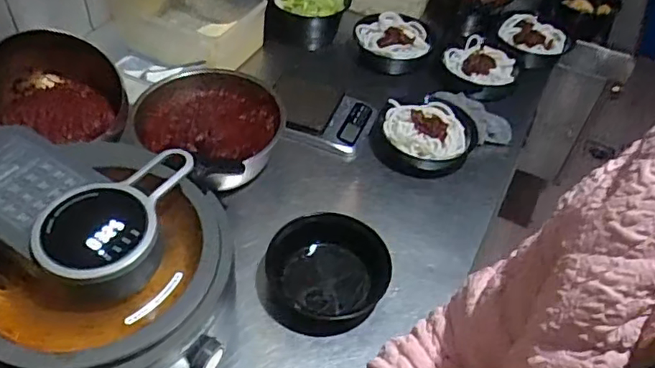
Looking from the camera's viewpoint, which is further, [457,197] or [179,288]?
[457,197]

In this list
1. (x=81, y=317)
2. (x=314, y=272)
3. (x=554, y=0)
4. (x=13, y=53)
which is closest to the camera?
(x=81, y=317)

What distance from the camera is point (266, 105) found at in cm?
100.3

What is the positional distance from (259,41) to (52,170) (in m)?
0.650

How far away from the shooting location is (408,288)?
838 millimetres

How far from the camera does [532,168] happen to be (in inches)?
64.31

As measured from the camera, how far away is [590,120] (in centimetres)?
154.1

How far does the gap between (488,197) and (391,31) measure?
0.440m

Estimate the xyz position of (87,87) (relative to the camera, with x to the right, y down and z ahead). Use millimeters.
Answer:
(-410, -165, 970)

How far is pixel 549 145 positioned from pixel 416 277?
887 millimetres

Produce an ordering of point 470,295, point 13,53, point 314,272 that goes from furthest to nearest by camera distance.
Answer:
point 13,53 > point 314,272 > point 470,295

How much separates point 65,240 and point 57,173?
112 mm

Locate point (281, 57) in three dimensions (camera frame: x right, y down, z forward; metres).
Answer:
(-0.099, -0.276, 1.238)

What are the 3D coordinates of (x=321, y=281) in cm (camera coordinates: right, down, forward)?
(-0.9, 13.7, 80.1)

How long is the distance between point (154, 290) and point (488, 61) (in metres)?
0.876

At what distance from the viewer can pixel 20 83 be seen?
0.948 meters

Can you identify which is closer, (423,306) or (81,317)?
(81,317)

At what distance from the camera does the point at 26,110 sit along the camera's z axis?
35.65 inches

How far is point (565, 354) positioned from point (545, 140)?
139.5 centimetres

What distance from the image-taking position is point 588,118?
1517 mm

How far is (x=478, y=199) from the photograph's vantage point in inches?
39.58

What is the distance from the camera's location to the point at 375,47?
119.6cm
